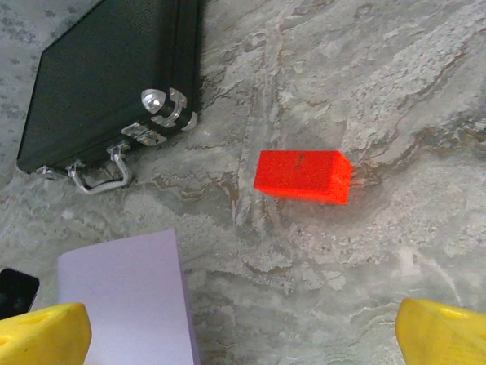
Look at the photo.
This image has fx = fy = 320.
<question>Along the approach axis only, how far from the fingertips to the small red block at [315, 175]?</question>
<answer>That'd be 121 mm.</answer>
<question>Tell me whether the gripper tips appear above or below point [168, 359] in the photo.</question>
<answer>In the photo, the gripper tips are above point [168, 359].</answer>
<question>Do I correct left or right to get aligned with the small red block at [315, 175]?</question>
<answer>Right.</answer>
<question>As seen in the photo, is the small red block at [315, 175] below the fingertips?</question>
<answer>No.</answer>
